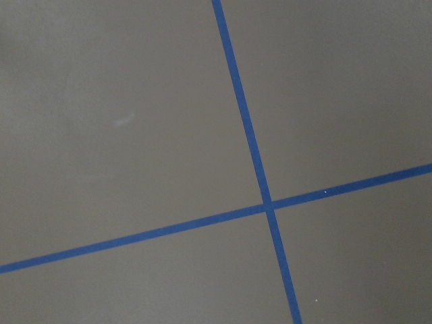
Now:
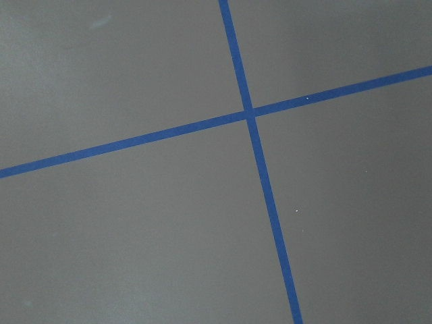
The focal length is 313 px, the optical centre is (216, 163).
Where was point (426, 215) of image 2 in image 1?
out of view
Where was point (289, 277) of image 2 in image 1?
out of view
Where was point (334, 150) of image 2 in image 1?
[354, 243]
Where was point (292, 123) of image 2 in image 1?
[311, 216]
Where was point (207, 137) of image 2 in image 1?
[226, 229]
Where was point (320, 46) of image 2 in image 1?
[338, 140]
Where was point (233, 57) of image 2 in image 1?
[251, 150]
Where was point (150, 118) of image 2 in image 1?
[170, 210]
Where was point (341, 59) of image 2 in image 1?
[358, 153]
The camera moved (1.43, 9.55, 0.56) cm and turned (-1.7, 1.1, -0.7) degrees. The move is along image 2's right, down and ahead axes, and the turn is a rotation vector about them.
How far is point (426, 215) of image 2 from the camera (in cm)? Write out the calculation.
Match in image 1: out of view, so can't triangulate
Depth by eye ≈ 34.6 cm
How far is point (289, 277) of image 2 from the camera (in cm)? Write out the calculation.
Match in image 1: out of view, so can't triangulate
Depth by eye ≈ 35.6 cm
